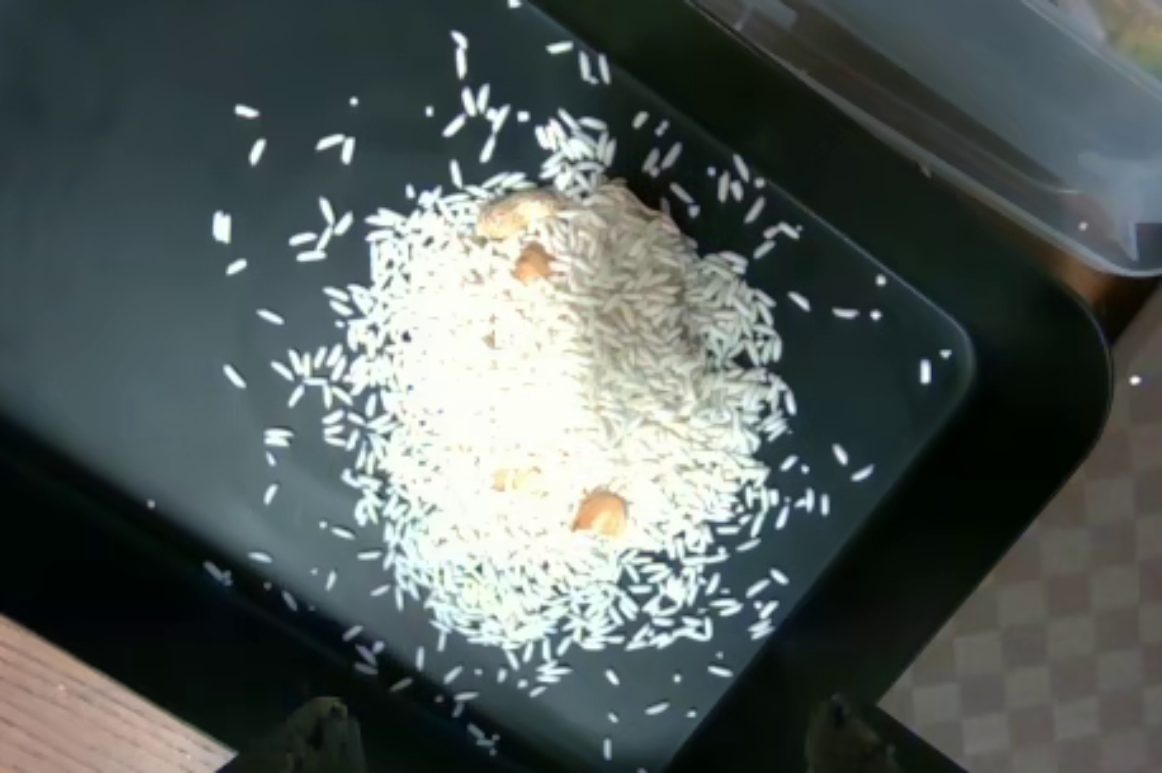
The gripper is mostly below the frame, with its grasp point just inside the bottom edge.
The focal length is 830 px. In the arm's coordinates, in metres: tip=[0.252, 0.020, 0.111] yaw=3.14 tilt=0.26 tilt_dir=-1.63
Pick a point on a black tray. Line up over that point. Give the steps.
Black tray: at (49, 541)
Going straight down, the gripper lands at: (566, 493)
Error right in the image: about -0.129 m
Error up in the image: about -0.012 m
Image right, in the arm's axes = (cos(yaw), sin(yaw)) = (cos(3.14), sin(3.14)) = (-1.000, 0.002)
Image up, in the arm's axes = (-sin(yaw), cos(yaw)) = (-0.002, -1.000)
Move = error right * image right + error up * image up = -0.129 * (-1.000, 0.002) + (-0.012) * (-0.002, -1.000) = (0.129, 0.012) m
New position = tip + move = (0.252, 0.020) + (0.129, 0.012) = (0.381, 0.032) m
Distance to move = sqrt(0.129^2 + 0.012^2) = 0.130 m
Lined up already (within 0.02 m)? 0.130 >= 0.02, so no
